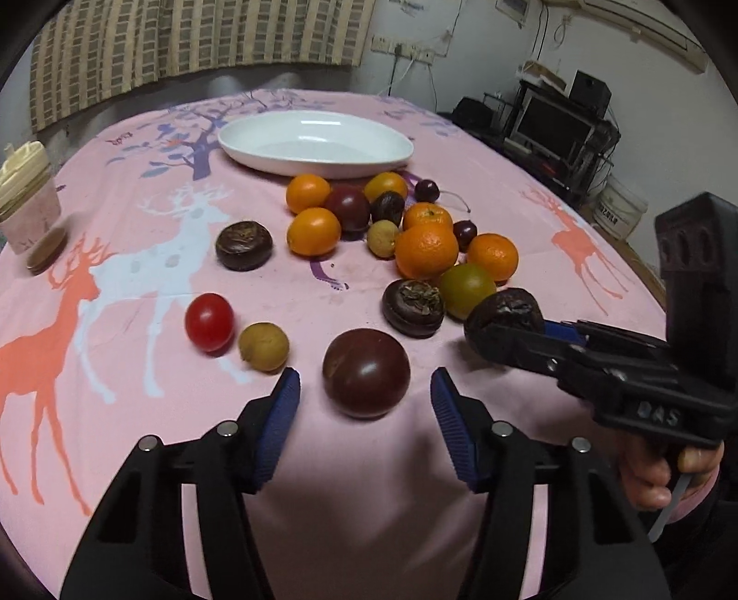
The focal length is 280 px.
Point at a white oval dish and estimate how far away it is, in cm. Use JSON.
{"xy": [318, 143], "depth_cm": 35.6}
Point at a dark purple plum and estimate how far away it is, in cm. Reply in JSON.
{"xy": [366, 373], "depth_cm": 11.5}
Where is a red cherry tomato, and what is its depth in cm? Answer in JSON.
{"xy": [209, 322], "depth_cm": 12.7}
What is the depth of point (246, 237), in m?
0.177
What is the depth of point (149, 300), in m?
0.150
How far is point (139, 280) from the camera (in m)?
0.157
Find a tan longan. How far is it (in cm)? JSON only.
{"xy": [264, 346], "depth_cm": 12.8}
